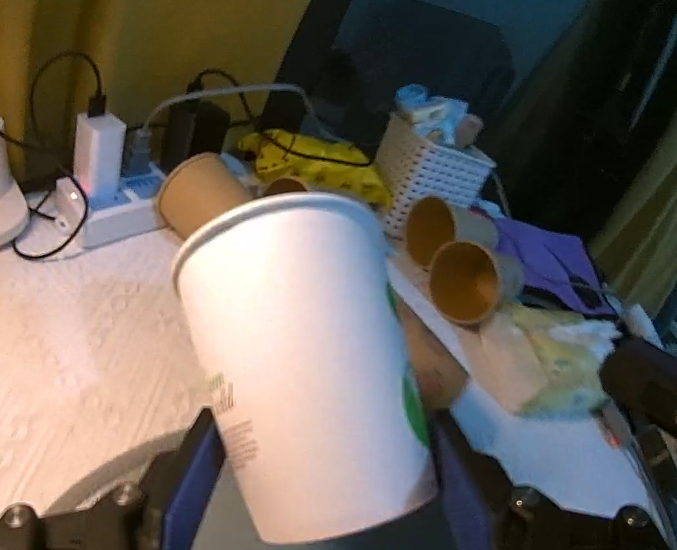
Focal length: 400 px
| farther item, the spot at pixel (534, 242) vs the spot at pixel (466, 221) | the spot at pixel (534, 242) |
| the spot at pixel (401, 469) depth value | 0.087 m |
| the white cup located at (299, 353) distance from lens | 0.091 m |
| nearer the camera, the spot at pixel (457, 48) or the spot at pixel (231, 39) | the spot at pixel (231, 39) |
| the spot at pixel (619, 66) depth from viewpoint | 0.709 m |
| distance camera to the spot at pixel (227, 447) | 0.096 m |
| dist the spot at pixel (534, 242) to the white cup located at (299, 353) | 0.482 m |
